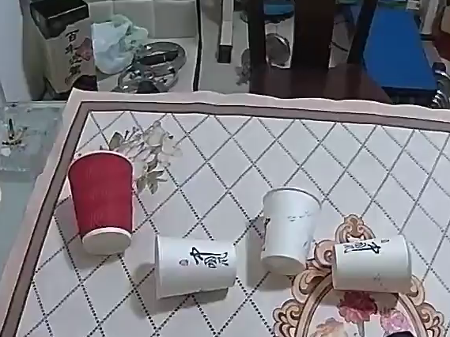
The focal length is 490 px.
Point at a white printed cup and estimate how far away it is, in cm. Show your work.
Location: (189, 264)
Endpoints: (154, 267), (236, 267)
Apparent span = 236 − 154 = 82 px
Actual span ≈ 9.2 cm
Distance = focal length × actual span ÷ apparent span = 490 × 9.2 ÷ 82 = 55.0 cm
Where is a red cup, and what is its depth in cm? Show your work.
Location: (100, 179)
Endpoints: (99, 152), (104, 255)
Apparent span = √((104 − 99)² + (255 − 152)²) = 103 px
Actual span ≈ 12.9 cm
Distance = focal length × actual span ÷ apparent span = 490 × 12.9 ÷ 103 = 61.4 cm
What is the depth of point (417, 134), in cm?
71.6
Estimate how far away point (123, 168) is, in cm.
61.8
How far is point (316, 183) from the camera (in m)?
0.666
